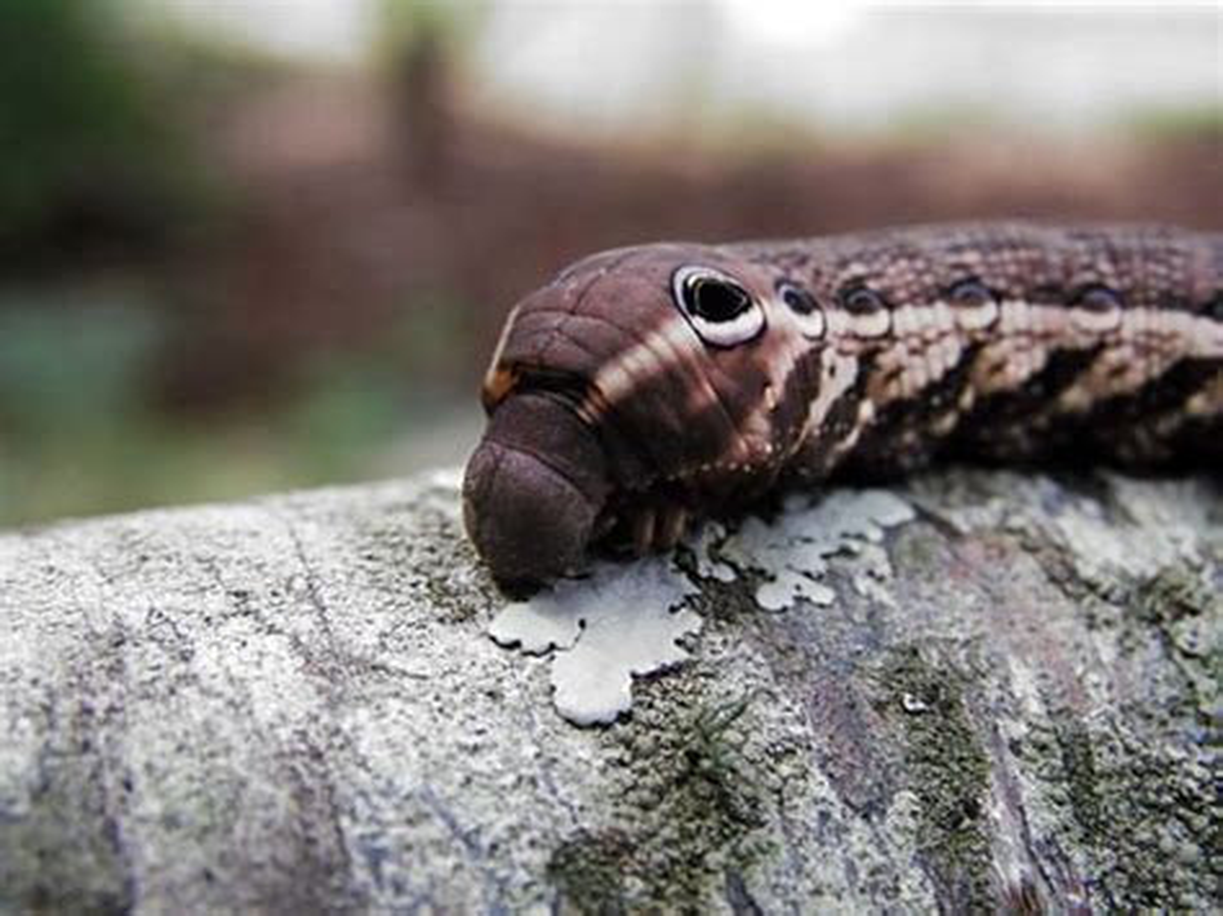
**Question:** Actual length of the white lichen patch located at column 654, row 599, please. [cm]
**Answer:** 1.4

